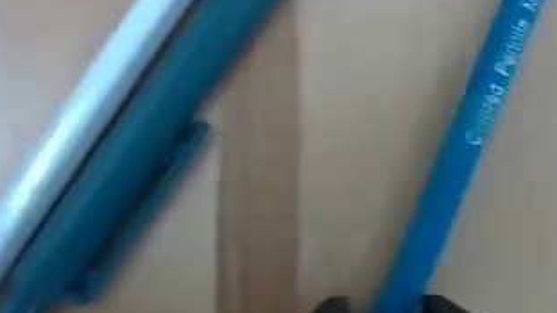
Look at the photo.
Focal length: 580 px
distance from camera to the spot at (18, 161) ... 91 mm
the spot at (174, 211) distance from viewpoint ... 91 mm
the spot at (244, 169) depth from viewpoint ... 93 mm
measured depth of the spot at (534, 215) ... 93 mm
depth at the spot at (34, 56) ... 91 mm
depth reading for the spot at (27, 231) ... 89 mm
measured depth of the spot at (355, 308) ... 95 mm
